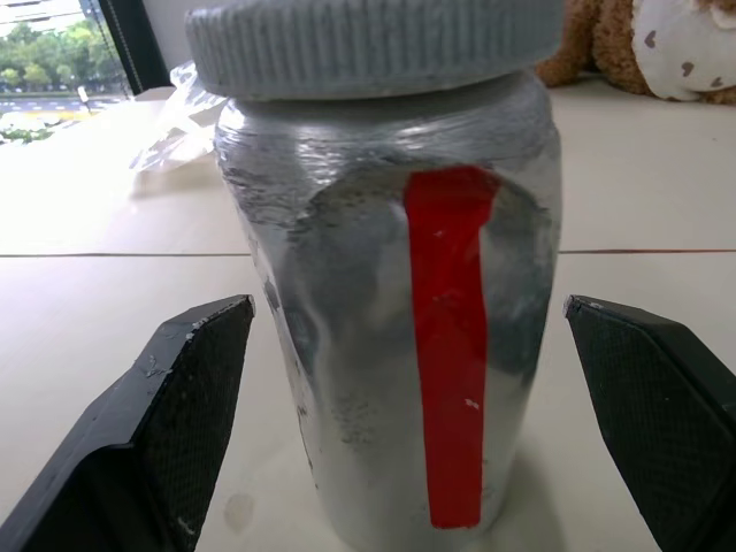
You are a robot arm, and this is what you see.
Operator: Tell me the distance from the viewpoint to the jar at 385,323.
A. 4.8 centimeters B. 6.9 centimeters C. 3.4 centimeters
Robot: B. 6.9 centimeters
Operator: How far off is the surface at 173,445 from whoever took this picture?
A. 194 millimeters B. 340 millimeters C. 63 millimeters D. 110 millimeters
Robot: C. 63 millimeters
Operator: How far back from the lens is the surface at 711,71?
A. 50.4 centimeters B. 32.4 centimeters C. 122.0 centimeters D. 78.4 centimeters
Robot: B. 32.4 centimeters
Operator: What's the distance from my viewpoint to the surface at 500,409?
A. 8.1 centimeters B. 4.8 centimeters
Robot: A. 8.1 centimeters
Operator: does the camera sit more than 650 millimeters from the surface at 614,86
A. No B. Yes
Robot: A. No
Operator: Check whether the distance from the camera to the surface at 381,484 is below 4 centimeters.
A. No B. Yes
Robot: A. No
